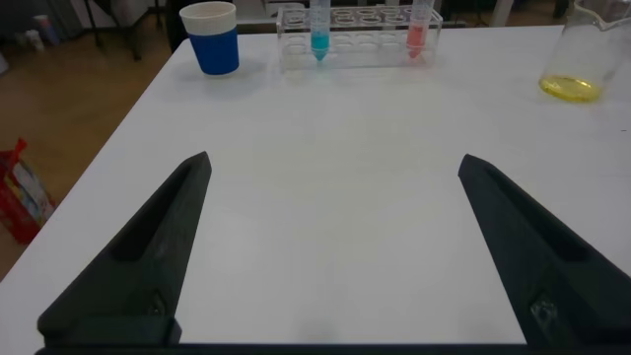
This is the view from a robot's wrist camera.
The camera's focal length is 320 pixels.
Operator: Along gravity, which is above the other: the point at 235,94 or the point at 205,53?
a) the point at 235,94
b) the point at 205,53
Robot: b)
